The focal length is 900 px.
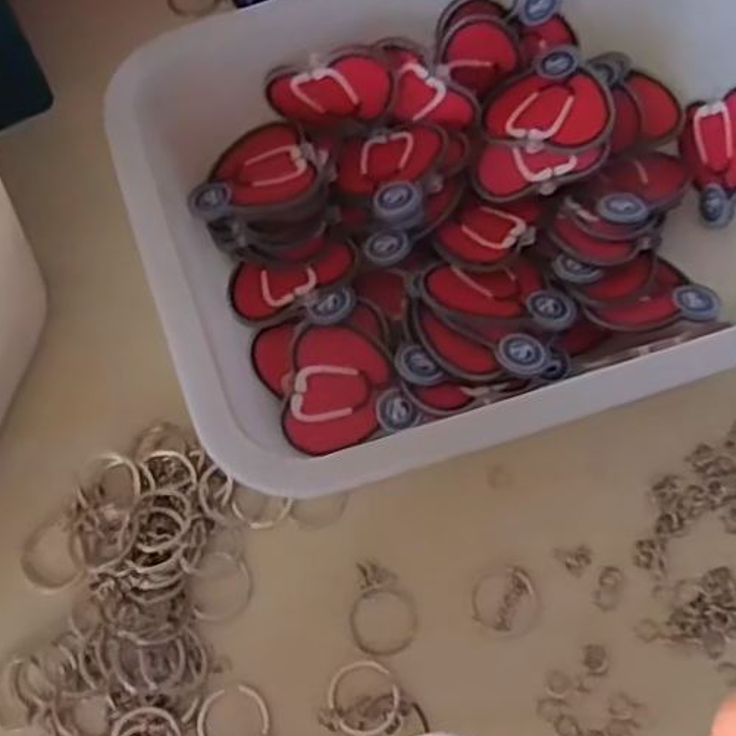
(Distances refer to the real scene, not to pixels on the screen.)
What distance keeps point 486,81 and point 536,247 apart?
7.8 centimetres

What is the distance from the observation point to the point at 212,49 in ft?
1.123

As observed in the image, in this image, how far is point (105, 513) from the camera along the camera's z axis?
324 millimetres

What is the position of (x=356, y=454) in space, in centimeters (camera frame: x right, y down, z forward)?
(-0.4, 3.1, 31.9)

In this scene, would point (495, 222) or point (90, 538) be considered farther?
point (495, 222)

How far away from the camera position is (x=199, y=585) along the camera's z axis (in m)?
0.318

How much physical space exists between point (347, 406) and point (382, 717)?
110mm

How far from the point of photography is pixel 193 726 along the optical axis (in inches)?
11.93

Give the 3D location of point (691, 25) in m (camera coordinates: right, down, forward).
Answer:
(0.128, -0.135, 0.362)

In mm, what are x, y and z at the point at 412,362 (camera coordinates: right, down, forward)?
(16, -2, 324)

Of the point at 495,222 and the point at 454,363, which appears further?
the point at 495,222

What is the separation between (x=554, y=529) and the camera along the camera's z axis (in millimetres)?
330

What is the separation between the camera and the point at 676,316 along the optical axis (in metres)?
0.339

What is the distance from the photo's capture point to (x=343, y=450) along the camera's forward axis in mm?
319

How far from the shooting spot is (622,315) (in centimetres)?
33.7

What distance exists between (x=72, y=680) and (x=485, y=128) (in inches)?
10.31

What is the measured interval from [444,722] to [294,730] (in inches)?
2.03

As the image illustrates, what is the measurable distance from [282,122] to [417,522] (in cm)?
17.1

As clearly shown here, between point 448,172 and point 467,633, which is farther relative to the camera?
point 448,172

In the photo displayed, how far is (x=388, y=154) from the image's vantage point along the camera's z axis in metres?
0.365

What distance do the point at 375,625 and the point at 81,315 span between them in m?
0.170
